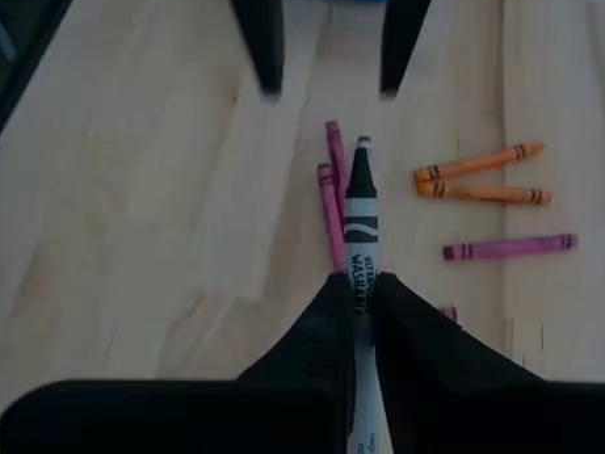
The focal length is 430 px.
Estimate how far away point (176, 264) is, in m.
0.25
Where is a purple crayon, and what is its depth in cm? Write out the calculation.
Location: (494, 249)
Endpoints: (444, 254), (578, 242)
Span in pixels = sqrt((578 - 444)**2 + (254 - 242)**2) = 135 px
Actual span ~ 8.3 cm
Distance = focal length * actual span / span in pixels = 430 * 8.3 / 135 = 26.4 cm
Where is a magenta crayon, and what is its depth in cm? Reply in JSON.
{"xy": [326, 171], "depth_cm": 26.7}
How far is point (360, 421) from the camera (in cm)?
9.7
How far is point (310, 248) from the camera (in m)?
0.26
